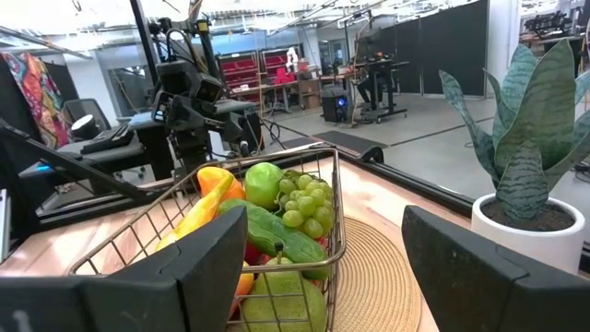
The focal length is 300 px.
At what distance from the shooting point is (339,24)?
5.68 meters

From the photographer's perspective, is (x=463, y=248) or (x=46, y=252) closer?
(x=463, y=248)

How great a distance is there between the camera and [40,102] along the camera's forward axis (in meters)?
4.06

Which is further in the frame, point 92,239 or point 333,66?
point 333,66

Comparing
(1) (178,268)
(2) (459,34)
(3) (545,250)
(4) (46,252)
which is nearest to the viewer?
(1) (178,268)

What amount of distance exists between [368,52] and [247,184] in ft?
17.43

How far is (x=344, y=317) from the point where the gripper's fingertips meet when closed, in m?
0.24

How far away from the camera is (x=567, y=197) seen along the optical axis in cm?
221.9

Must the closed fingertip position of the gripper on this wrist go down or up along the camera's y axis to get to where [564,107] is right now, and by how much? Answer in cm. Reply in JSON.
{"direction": "up", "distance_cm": 7.3}

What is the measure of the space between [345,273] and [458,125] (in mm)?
4473

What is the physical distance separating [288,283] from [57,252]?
1.789ft

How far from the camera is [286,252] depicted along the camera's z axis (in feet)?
0.94

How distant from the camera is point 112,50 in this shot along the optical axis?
15.315 feet

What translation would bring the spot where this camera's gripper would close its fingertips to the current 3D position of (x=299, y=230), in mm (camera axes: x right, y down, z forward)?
(-10, 47, 215)

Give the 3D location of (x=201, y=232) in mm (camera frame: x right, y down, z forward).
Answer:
(-26, 17, 81)

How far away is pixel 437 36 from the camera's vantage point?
5.43 metres

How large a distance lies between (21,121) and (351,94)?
4787 millimetres

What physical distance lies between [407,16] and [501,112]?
20.749 feet

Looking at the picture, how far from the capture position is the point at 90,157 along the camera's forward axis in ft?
3.52

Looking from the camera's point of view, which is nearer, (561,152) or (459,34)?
(561,152)

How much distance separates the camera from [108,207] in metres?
0.70

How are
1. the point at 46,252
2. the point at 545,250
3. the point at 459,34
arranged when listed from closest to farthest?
the point at 545,250 < the point at 46,252 < the point at 459,34

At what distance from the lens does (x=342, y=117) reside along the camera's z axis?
561.3 cm

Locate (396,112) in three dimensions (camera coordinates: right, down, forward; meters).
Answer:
(1.720, -0.993, 5.235)

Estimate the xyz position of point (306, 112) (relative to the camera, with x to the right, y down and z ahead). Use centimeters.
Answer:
(16.4, -114.3, 614.7)

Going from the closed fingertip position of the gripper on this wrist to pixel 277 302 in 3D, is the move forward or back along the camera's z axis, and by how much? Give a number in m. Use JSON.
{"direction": "forward", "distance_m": 0.147}

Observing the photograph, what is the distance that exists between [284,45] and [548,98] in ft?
18.93
